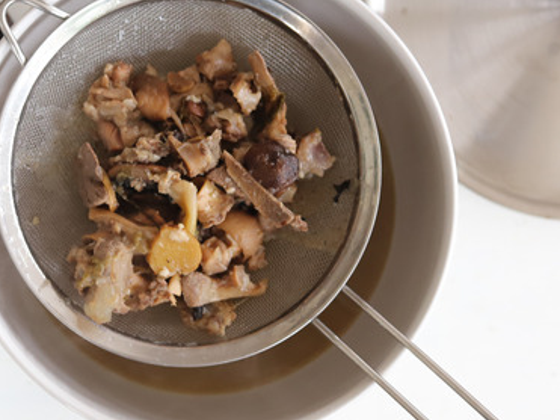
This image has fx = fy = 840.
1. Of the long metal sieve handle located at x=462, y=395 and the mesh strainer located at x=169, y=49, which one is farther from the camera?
The mesh strainer sits farther back.
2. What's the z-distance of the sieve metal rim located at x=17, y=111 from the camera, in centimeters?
That's 46 cm.
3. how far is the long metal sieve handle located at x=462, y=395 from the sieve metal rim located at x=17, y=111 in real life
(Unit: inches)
Close to 10 in.
